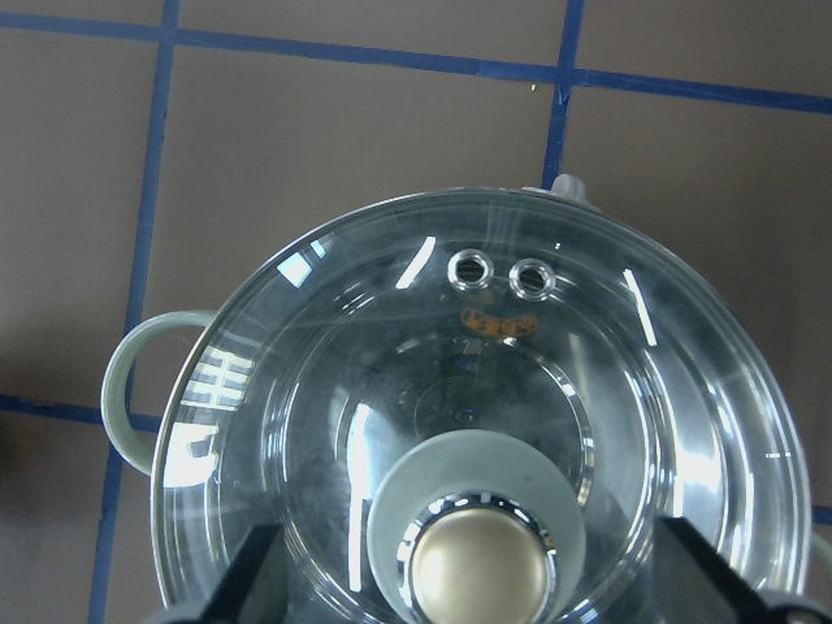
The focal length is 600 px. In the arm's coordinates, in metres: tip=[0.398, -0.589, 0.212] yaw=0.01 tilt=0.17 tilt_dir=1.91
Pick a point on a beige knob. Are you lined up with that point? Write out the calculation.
Beige knob: at (477, 568)
Going straight down, the gripper lands at: (464, 533)
Error right in the picture ≈ 0.003 m
Error up in the picture ≈ -0.008 m
Picture right, in the arm's axes = (cos(yaw), sin(yaw)) = (cos(0.01), sin(0.01)) = (1.000, 0.010)
Picture up, in the arm's axes = (-sin(yaw), cos(yaw)) = (-0.010, 1.000)
Move = error right × picture right + error up × picture up = 0.003 × (1.000, 0.010) + (-0.008) × (-0.010, 1.000) = (0.003, -0.008) m
Target = tip + move = (0.398, -0.589) + (0.003, -0.008) = (0.401, -0.597) m
Length of the move = √(0.003² + (-0.008)²) = 0.009 m
Lined up (within 0.02 m)? 0.009 < 0.02, so yes
